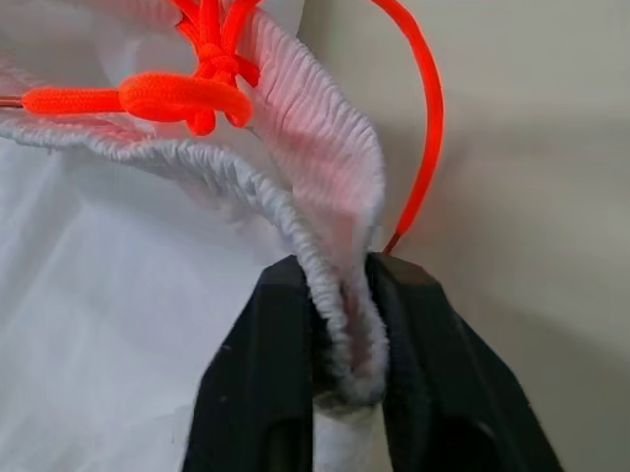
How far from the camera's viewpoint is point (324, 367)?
2.86 inches

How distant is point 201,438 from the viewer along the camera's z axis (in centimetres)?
6.1

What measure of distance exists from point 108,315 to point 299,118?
0.403ft

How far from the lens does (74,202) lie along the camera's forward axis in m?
0.203

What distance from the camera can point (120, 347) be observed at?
17.7cm

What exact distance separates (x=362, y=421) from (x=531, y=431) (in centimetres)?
2.4

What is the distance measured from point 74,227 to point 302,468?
0.175m

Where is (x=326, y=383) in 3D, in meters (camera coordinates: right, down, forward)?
(0.002, 0.022, 0.072)

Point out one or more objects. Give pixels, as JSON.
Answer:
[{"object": "orange-red drawstring", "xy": [189, 96]}]

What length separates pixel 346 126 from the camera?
0.098 metres

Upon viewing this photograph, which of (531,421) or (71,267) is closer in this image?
(531,421)

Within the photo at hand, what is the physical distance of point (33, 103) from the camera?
94mm

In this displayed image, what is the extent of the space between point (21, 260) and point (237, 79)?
0.505ft

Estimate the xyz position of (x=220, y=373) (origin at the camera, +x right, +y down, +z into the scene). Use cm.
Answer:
(-1.2, 1.8, 6.2)

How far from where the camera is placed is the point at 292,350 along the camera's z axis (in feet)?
0.205

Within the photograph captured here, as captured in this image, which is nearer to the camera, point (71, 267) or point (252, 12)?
point (252, 12)

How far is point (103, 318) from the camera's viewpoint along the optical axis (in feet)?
0.605

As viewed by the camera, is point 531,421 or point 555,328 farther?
point 555,328
